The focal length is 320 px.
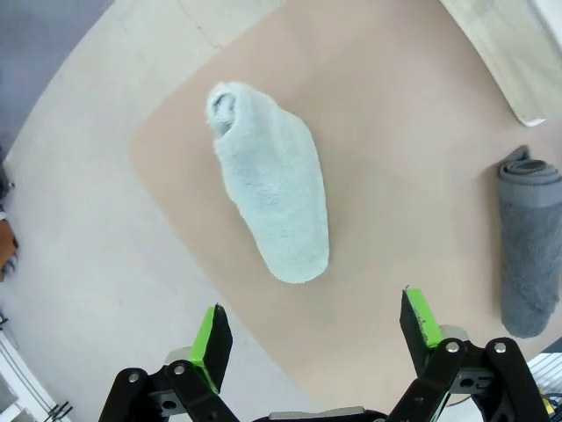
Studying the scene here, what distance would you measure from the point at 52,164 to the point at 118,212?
0.580m

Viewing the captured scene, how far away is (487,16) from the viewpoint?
0.209 metres

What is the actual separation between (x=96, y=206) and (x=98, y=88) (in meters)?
0.606

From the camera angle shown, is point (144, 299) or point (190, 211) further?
point (144, 299)

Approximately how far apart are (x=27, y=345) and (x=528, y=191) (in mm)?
3448

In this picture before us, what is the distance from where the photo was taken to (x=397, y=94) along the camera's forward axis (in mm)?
306

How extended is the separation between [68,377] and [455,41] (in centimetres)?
311.9

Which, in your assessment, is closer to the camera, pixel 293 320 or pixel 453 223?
pixel 453 223

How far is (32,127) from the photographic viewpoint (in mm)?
1487

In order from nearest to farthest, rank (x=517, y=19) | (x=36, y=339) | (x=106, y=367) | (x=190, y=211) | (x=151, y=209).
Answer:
(x=517, y=19), (x=190, y=211), (x=151, y=209), (x=106, y=367), (x=36, y=339)

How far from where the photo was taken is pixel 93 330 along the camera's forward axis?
68.80 inches

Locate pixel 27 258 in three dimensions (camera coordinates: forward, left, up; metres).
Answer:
(1.777, 1.820, -0.321)

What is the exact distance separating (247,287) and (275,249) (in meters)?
0.128

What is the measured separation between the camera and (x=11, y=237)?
5.777 ft

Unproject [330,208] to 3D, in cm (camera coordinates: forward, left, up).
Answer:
(35.3, -5.7, 0.6)

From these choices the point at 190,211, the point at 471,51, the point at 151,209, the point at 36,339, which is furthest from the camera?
the point at 36,339

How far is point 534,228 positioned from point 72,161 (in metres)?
1.849

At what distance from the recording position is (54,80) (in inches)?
53.86

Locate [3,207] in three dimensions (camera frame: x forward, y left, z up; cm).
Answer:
(173.8, 206.9, 5.5)

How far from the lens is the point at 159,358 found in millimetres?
1660

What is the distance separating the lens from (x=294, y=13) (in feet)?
0.995

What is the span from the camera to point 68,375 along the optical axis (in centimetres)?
203.5

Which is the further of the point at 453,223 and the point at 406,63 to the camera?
the point at 453,223
